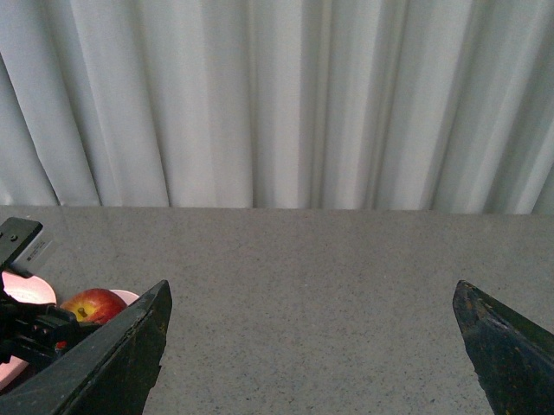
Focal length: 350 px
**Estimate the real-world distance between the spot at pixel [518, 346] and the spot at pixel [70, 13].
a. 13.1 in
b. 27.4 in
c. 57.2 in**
b

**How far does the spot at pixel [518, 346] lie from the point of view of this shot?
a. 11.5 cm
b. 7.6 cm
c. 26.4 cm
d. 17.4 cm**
b

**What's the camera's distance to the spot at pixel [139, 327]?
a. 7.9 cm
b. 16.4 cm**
a

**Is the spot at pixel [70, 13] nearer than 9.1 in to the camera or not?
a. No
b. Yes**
a

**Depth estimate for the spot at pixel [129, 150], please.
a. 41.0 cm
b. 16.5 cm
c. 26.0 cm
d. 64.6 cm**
d

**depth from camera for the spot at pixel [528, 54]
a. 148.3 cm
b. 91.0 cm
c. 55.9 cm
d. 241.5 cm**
c

